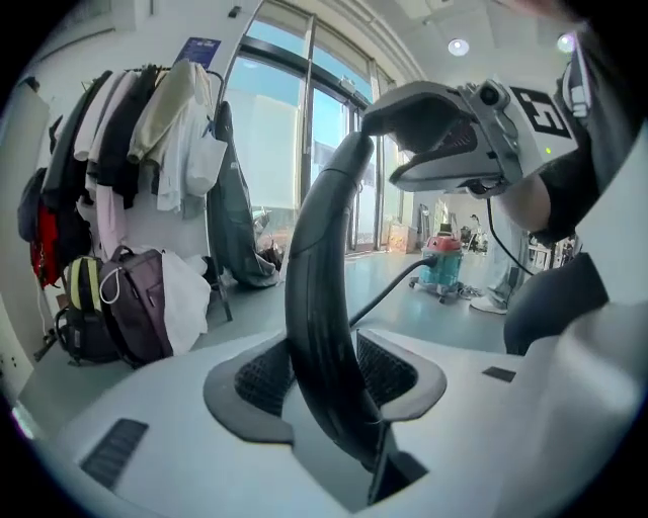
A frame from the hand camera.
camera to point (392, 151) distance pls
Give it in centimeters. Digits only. 269.4
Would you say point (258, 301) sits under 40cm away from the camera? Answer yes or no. No
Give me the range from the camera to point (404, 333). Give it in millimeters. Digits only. 630
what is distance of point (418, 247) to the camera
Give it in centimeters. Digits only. 323.9
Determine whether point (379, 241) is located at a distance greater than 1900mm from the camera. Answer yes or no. Yes
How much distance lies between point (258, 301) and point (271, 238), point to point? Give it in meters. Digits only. 0.883
